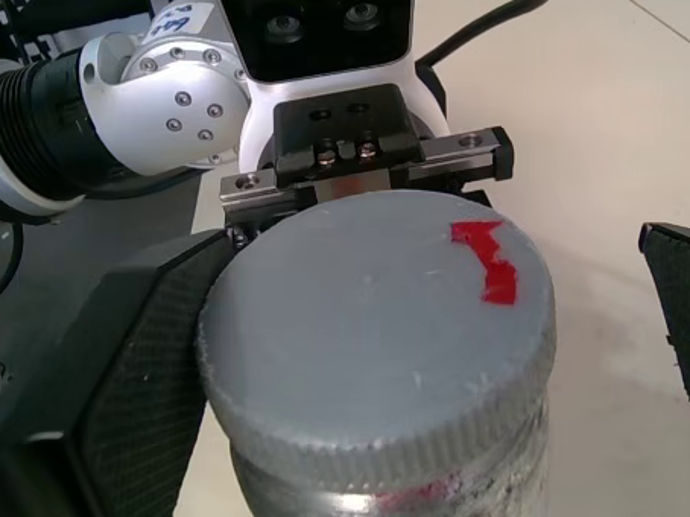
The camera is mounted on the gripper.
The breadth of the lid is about 4 cm.
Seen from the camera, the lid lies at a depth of 7 cm.
